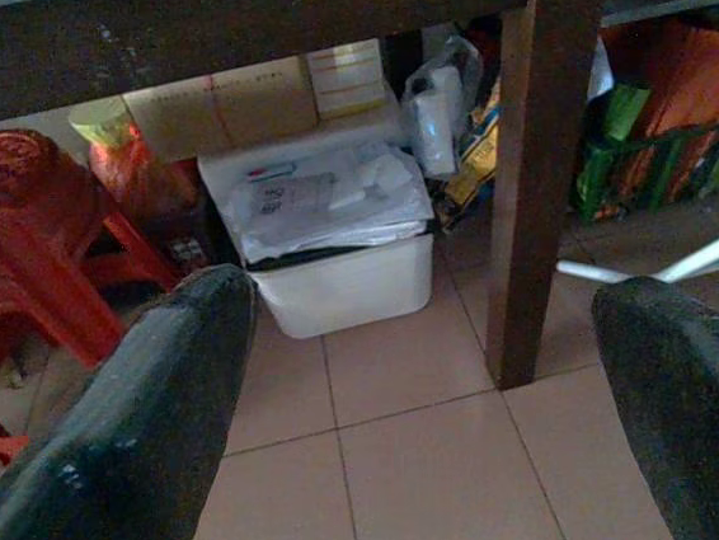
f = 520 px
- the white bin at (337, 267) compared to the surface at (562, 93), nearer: the surface at (562, 93)
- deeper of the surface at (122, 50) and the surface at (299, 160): the surface at (299, 160)
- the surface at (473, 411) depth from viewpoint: 84.0 cm
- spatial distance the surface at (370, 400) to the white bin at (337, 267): 23.7 cm
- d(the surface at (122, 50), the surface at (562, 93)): 35.6 cm
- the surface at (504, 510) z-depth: 73.4 cm
